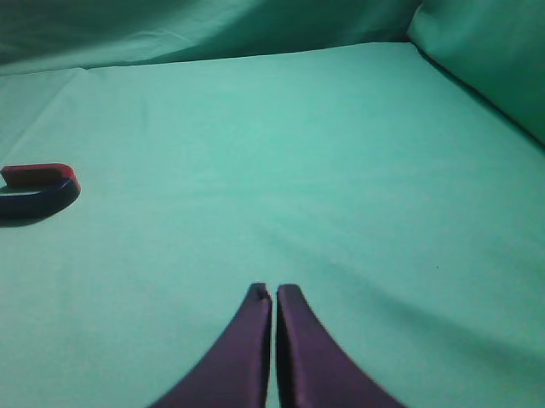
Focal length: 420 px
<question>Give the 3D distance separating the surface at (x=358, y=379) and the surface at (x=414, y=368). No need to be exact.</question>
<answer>approx. 20 centimetres</answer>
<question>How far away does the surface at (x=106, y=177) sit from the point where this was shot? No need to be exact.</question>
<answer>approx. 40 centimetres</answer>
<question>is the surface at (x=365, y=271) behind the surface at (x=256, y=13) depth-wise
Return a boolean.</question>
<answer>false</answer>
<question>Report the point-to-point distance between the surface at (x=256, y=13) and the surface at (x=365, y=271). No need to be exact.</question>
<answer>approx. 45 centimetres</answer>
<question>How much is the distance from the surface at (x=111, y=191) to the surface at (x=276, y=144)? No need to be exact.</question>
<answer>approx. 17 centimetres</answer>
